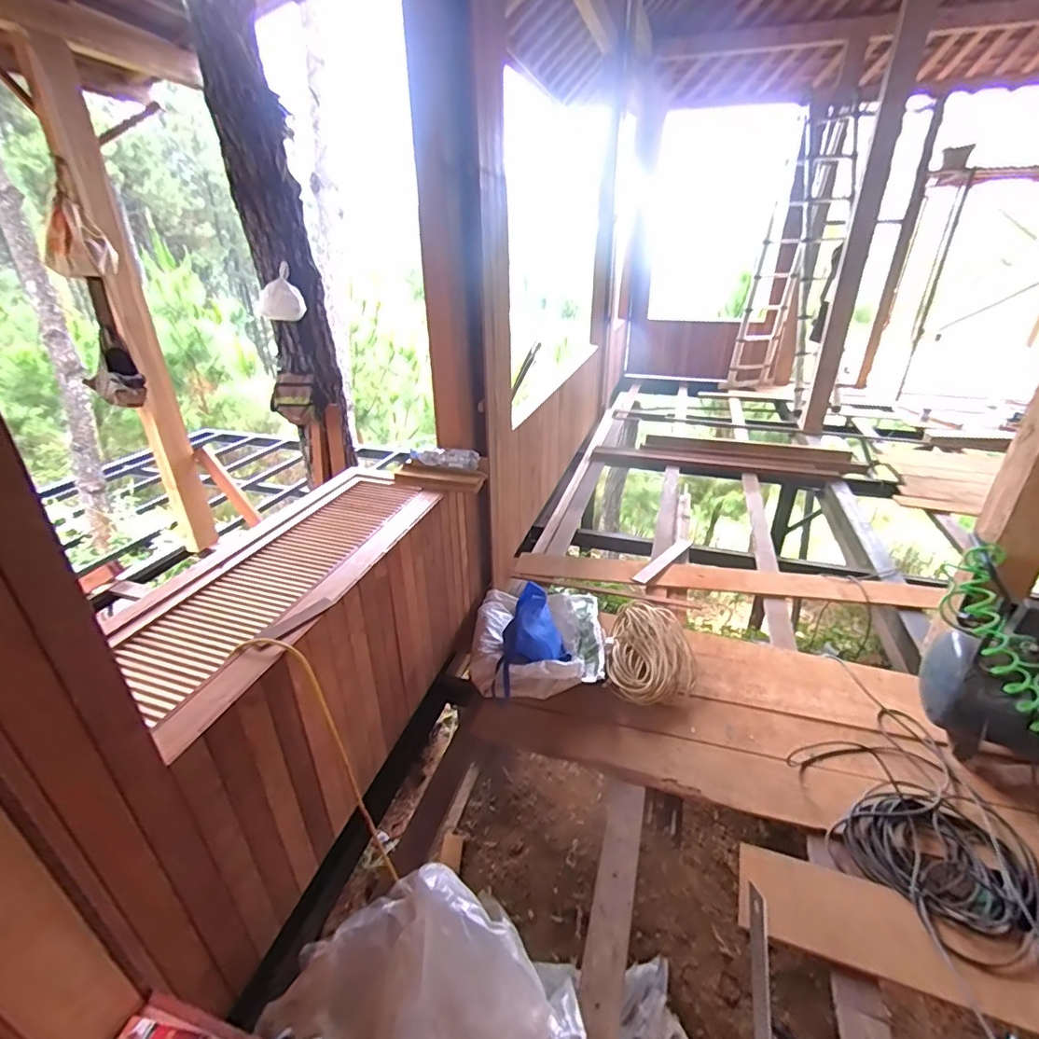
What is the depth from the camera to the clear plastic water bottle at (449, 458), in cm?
174.6
